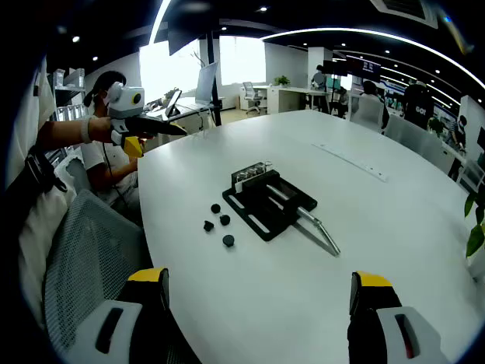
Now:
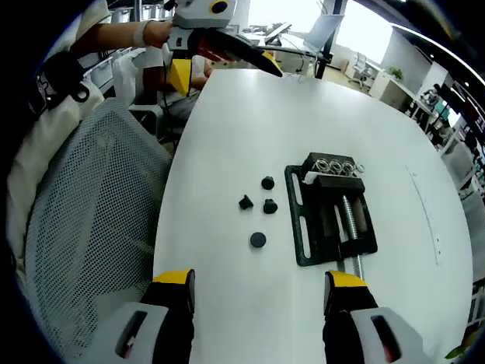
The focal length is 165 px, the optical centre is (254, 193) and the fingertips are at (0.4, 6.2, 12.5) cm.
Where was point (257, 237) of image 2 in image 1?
[227, 238]
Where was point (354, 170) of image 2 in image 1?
[265, 167]
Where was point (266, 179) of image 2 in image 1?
[213, 206]
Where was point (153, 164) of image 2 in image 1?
[131, 234]
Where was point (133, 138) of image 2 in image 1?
[109, 217]
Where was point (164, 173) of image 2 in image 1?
[141, 240]
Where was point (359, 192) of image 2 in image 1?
[276, 177]
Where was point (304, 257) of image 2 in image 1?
[265, 234]
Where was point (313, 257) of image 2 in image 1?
[272, 231]
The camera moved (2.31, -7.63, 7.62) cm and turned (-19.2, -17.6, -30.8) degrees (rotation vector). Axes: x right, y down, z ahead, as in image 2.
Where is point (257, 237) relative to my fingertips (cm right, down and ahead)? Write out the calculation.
Same point in image 1: (227, 238)
Lens distortion: small
With the camera's turn undone = (227, 238) rotated by (19.2, 17.6, 30.8) degrees = (272, 177)
Disparity in y = 177 - 237 = -60 px
Pixels from centre = 177 - 193 = -16 px
Depth = (focal length × move down - pixels from centre × move ahead) / disparity = (165 × (-7.63) - (-16) × 7.62) / (-60) = (-1258.95 - (-121.92)) / (-60) = -1137.03 / (-60) = 19.0 cm
Right of the camera = (x - centre x) × depth / focal length = (257 - 254) × 19.0 / 165 = 0.3 cm
Down from the camera = (y - centre y) × depth / focal length = (237 - 193) × 19.0 / 165 = 5.1 cm
From the fingertips = (right, down, depth) - fingertips = (0.3, 5.1, 19.0) - (0.4, 6.2, 12.5) = (-0.1, -1.1, 6.5) cm
Between the fingers? no
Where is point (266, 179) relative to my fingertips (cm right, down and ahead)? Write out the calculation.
Same point in image 1: (213, 206)
Lens distortion: small
With the camera's turn undone = (213, 206) rotated by (19.2, 17.6, 30.8) degrees = (276, 142)
Disparity in y = 142 - 179 = -37 px
Pixels from centre = 142 - 193 = -51 px
Depth = (focal length × move down - pixels from centre × move ahead) / disparity = (165 × (-7.63) - (-51) × 7.62) / (-37) = (-1258.95 - (-388.62)) / (-37) = -870.33 / (-37) = 23.5 cm
Right of the camera = (x - centre x) × depth / focal length = (266 - 254) × 23.5 / 165 = 1.7 cm
Down from the camera = (y - centre y) × depth / focal length = (179 - 193) × 23.5 / 165 = -2.0 cm
From the fingertips = (right, down, depth) - fingertips = (1.7, -2.0, 23.5) - (0.4, 6.2, 12.5) = (1.3, -8.2, 11.0) cm
Between the fingers? no
